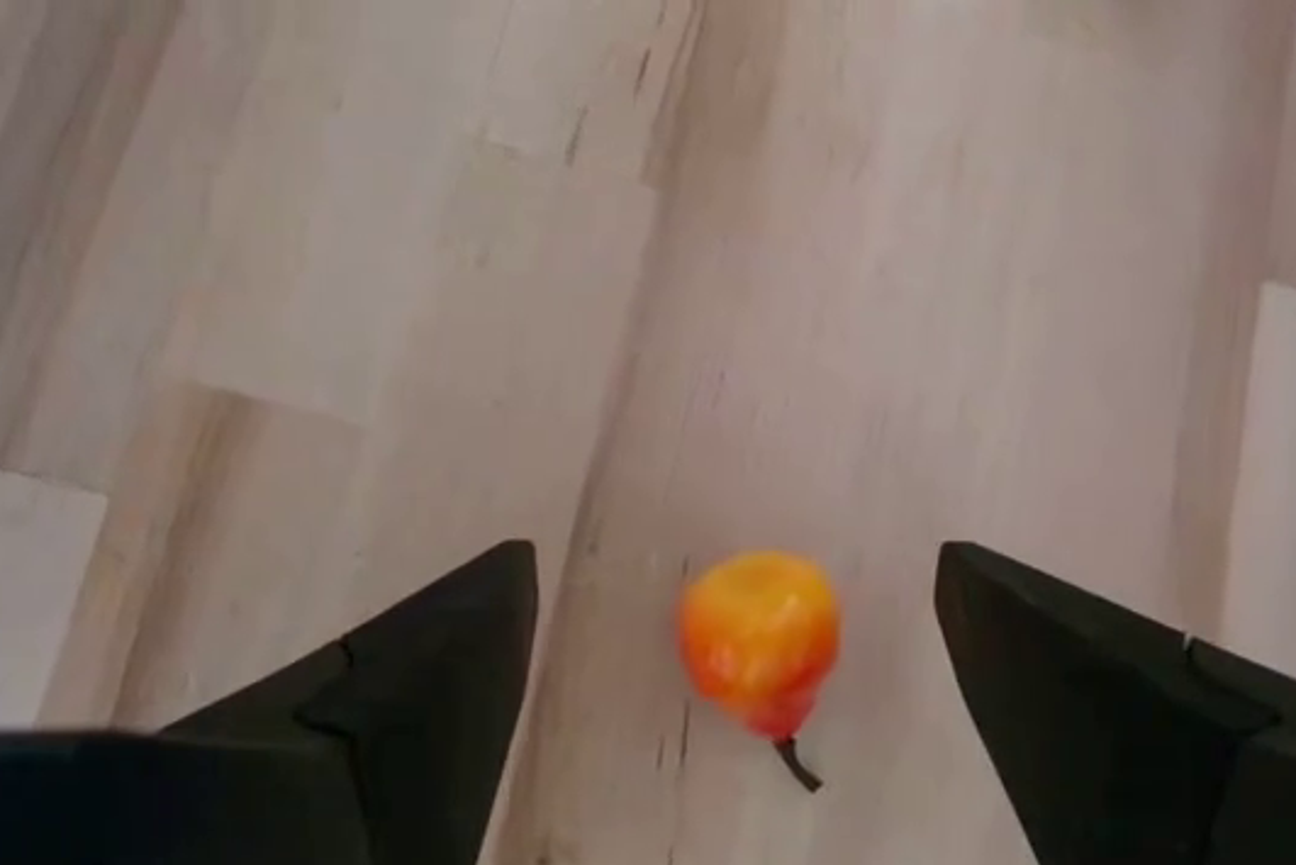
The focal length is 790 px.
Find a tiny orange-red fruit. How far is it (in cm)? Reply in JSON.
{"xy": [761, 639], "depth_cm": 13.6}
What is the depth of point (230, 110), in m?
0.167
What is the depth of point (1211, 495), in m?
0.170
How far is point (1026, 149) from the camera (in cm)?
17.8
